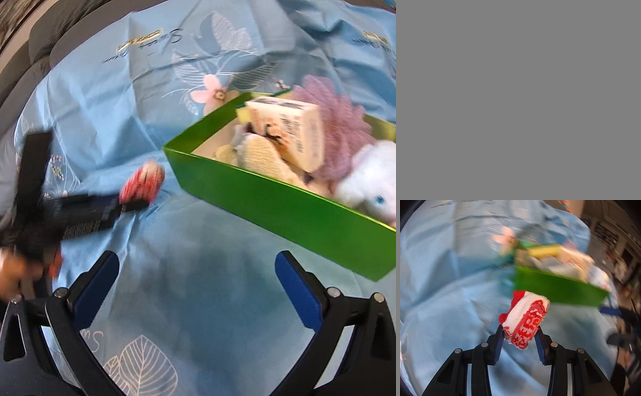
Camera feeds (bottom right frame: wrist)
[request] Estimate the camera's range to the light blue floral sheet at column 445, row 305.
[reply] ~16.2 cm
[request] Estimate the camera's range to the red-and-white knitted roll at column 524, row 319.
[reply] ~10.1 cm
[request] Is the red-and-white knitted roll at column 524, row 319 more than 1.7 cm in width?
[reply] yes
